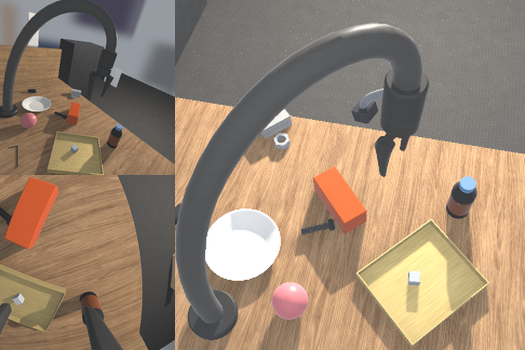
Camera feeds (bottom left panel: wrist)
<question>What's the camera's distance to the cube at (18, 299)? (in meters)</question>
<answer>0.249 m</answer>
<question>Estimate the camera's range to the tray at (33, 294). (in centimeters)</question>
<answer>27.5 cm</answer>
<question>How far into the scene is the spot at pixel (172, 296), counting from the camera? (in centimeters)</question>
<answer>184.9 cm</answer>
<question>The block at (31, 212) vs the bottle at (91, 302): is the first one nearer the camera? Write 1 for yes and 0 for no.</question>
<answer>1</answer>
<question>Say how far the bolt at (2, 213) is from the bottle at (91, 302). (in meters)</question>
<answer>0.279 m</answer>
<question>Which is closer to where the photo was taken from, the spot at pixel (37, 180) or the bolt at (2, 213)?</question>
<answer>The spot at pixel (37, 180)</answer>
